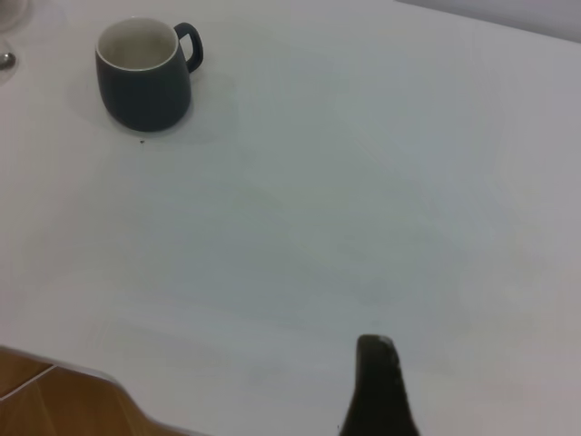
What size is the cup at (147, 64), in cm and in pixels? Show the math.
Actual size ≈ 11.3 cm
Edges: (139, 129), (153, 19)
Apparent size = sqrt((153 - 139)^2 + (129 - 19)^2) = 111 px
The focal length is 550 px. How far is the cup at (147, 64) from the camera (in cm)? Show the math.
Depth = focal length * actual size / apparent size = 550 * 11.3 / 111 = 56.0 cm
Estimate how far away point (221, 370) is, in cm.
46.9
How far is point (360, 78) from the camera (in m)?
0.66
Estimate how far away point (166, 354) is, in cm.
47.4
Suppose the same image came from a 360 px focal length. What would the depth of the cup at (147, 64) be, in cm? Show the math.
Depth = focal length * actual size / apparent size = 360 * 11.3 / 111 = 36.6 cm
